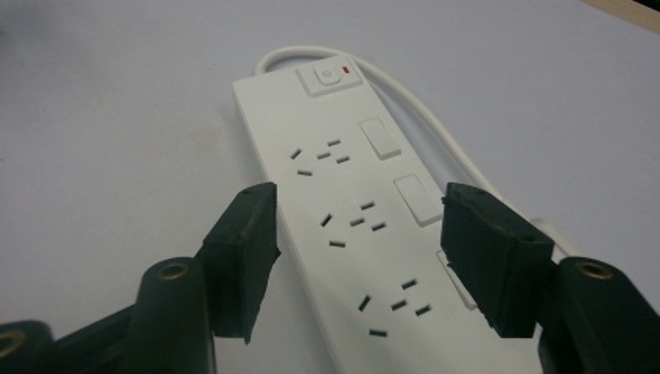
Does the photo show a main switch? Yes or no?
yes

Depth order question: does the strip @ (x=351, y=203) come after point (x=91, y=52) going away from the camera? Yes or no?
no

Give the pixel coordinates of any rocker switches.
(x=416, y=198)

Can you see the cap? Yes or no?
no

